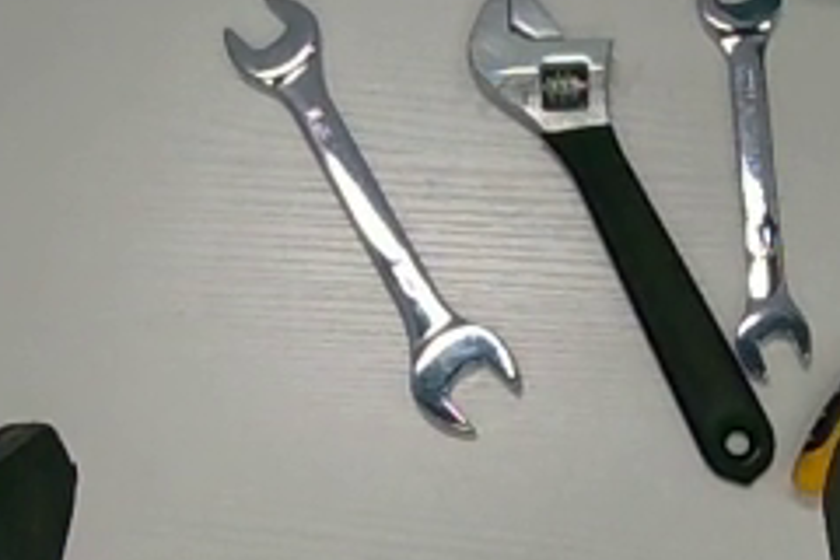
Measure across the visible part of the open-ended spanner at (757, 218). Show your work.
Actual size ≈ 12.0 cm
Opposite edges: (738, 3), (769, 337)
Apparent size = √((769 − 738)² + (337 − 3)²) = 335 px
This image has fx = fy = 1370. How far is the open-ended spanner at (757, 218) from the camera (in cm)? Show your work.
Distance from the camera = focal length × actual size / apparent size = 1370 × 12.0 / 335 = 49.1 cm
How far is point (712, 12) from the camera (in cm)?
48.3
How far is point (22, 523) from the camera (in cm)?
13.6
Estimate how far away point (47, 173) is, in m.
0.479
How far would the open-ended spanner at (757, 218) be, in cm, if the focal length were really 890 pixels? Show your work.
Distance from the camera = focal length × actual size / apparent size = 890 × 12.0 / 335 = 31.9 cm
